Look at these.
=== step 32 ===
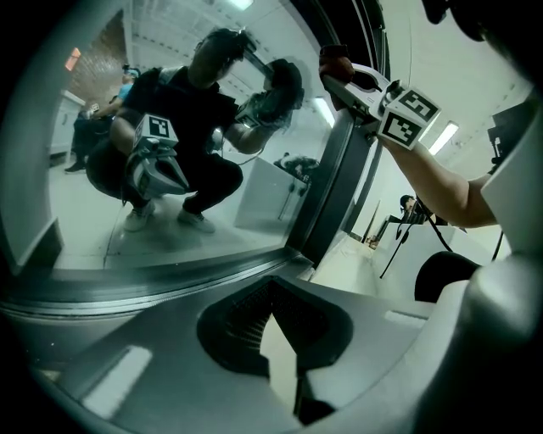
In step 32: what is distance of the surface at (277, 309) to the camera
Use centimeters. Estimated at 9.3 cm.
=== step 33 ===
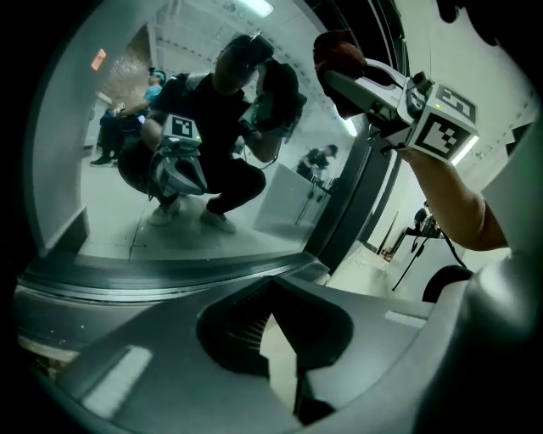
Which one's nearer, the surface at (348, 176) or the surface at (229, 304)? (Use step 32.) That would be the surface at (229, 304).
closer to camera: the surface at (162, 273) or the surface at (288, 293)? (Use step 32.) The surface at (288, 293) is closest.
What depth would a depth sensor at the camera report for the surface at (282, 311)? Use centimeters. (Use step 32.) Approximately 8.7 cm.
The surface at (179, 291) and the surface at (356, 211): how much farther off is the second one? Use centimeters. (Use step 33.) 29.9 cm more distance.
